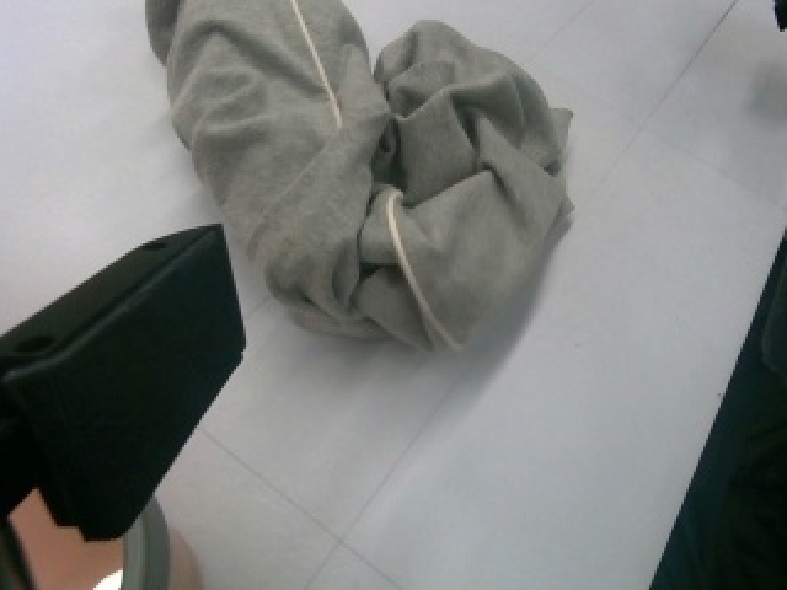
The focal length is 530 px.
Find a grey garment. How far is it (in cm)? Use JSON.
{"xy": [377, 254], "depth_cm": 18.5}
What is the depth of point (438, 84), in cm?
21.9
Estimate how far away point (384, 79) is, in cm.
23.7
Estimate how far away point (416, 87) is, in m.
0.219
